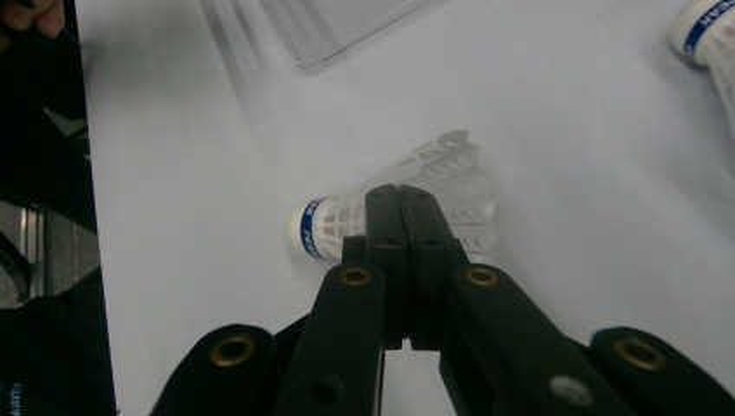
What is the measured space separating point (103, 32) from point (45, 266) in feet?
3.827

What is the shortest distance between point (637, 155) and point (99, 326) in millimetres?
390

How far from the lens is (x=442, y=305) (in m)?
0.080

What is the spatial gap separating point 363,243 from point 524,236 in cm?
8.6

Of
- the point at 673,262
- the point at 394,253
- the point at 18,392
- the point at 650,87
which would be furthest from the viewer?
the point at 18,392

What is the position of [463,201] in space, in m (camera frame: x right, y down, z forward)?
(0.037, -0.002, 0.143)

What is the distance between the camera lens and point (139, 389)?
0.168m

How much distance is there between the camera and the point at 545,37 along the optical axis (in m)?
0.186

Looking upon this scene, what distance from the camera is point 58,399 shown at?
25.7 cm

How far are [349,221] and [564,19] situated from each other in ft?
0.496

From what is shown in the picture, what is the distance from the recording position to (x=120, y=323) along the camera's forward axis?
18.5 centimetres

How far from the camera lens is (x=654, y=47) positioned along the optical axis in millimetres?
169

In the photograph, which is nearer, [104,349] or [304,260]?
[304,260]

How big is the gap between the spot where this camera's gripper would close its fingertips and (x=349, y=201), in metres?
0.043

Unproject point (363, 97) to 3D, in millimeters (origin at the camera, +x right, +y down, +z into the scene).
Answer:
(-2, -58, 201)

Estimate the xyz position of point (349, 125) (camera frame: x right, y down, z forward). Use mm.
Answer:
(-9, -43, 196)

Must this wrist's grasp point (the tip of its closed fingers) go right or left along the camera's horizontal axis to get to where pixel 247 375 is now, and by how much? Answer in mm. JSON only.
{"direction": "left", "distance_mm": 26}

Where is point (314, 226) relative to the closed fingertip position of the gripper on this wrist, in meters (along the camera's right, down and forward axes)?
(-0.031, 0.001, 0.047)

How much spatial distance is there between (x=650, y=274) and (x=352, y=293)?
123 mm

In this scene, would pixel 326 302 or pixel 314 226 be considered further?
pixel 314 226

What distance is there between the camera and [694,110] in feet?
0.502

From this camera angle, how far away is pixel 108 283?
0.196 metres

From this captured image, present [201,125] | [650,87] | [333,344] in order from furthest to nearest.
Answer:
[201,125], [650,87], [333,344]

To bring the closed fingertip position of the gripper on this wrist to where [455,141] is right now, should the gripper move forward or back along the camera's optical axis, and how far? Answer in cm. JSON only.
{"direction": "forward", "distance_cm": 4.6}

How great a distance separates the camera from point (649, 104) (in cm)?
15.9

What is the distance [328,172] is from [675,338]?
150 mm

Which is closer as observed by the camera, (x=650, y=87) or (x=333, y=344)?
(x=333, y=344)
